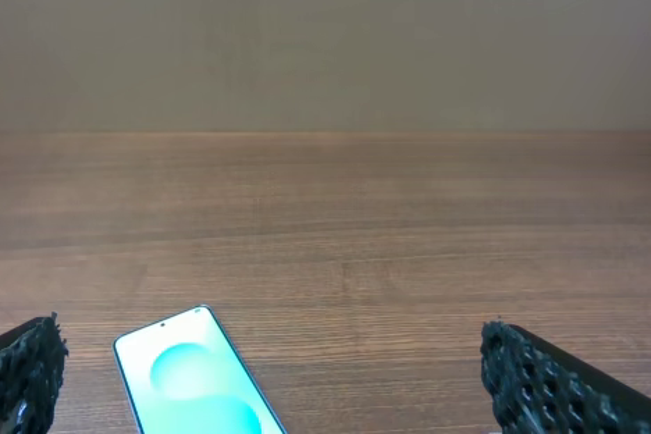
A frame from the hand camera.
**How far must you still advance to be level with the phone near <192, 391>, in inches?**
About 4.6 in

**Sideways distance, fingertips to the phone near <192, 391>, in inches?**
Left 2.1 in

